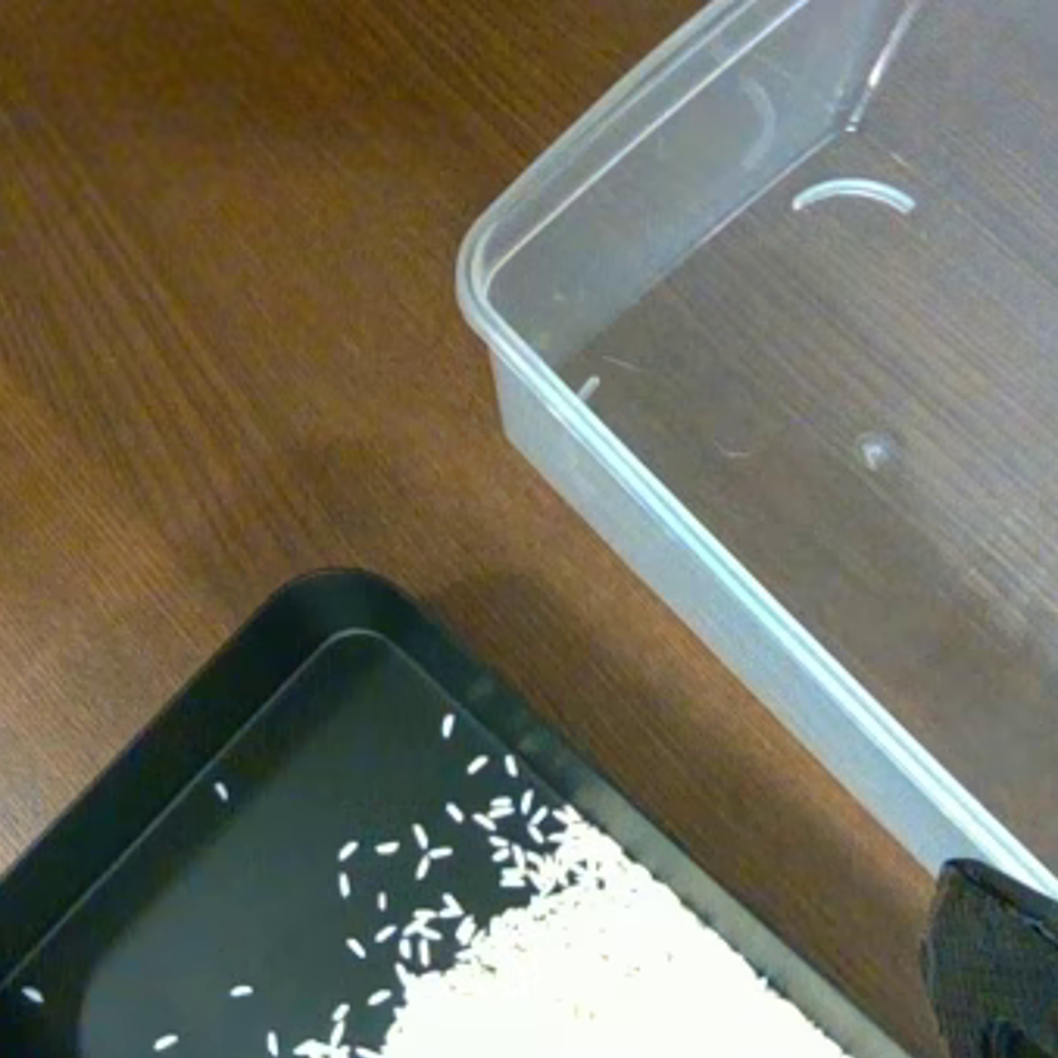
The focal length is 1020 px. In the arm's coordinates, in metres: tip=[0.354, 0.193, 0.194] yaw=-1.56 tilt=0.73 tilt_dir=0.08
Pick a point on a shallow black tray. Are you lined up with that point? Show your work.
Shallow black tray: pixel (166, 903)
Where the gripper would land, going straight down: (479, 868)
Gap right in the image ~ -0.089 m
Gap up in the image ~ -0.011 m
Image right, in the arm's axes = (cos(yaw), sin(yaw)) = (cos(-1.56), sin(-1.56)) = (0.011, -1.000)
Image up, in the arm's axes = (-sin(yaw), cos(yaw)) = (1.000, 0.011)
Move = gap right * image right + gap up * image up = -0.089 * (0.011, -1.000) + (-0.011) * (1.000, 0.011) = (-0.012, 0.089) m
New position = tip + move = (0.354, 0.193) + (-0.012, 0.089) = (0.342, 0.282) m
Length of the move = sqrt((-0.012)**2 + 0.089**2) = 0.090 m
Lined up (within 0.02 m)? 0.090 >= 0.02, so no
